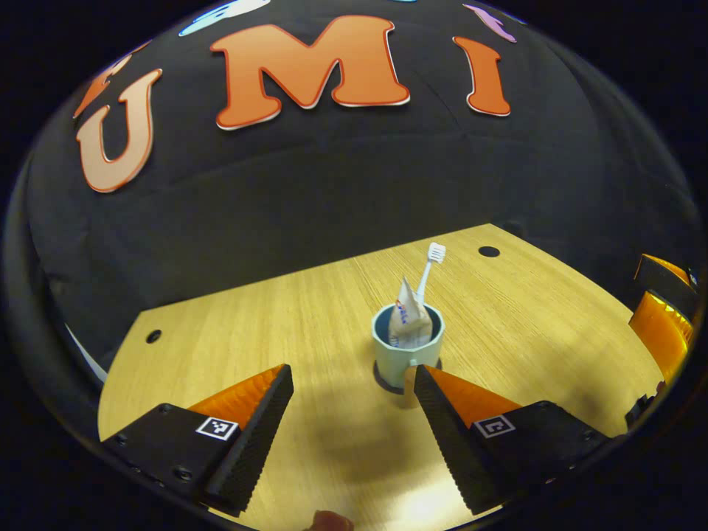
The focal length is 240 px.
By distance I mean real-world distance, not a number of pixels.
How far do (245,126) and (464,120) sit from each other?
423mm

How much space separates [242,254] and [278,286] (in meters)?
0.105

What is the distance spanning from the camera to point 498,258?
0.444m

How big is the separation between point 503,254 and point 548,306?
0.191 metres

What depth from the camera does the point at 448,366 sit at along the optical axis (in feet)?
0.828

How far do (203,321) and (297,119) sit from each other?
0.461m

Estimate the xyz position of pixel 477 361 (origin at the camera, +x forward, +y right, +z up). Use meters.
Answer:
(0.249, 0.159, -0.137)

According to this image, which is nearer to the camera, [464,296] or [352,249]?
[464,296]

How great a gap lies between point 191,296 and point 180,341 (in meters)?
0.142

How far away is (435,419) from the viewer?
0.293 ft

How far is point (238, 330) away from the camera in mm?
372

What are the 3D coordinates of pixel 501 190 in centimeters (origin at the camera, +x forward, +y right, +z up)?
(49.1, 37.5, 22.1)

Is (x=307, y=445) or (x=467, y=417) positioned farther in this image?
(x=307, y=445)

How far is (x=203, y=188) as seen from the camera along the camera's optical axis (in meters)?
0.330

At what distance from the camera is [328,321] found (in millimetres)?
369

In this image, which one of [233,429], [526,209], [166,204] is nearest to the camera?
[233,429]

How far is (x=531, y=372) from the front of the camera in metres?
0.206

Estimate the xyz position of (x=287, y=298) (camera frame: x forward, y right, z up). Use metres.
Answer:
(0.434, -0.127, -0.071)

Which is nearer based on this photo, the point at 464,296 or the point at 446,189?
the point at 464,296

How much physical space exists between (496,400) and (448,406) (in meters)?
0.025

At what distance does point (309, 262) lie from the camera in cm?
48.8

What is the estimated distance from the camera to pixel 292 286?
0.461m

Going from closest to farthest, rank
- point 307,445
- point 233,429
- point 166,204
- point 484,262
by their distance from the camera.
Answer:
1. point 233,429
2. point 307,445
3. point 166,204
4. point 484,262
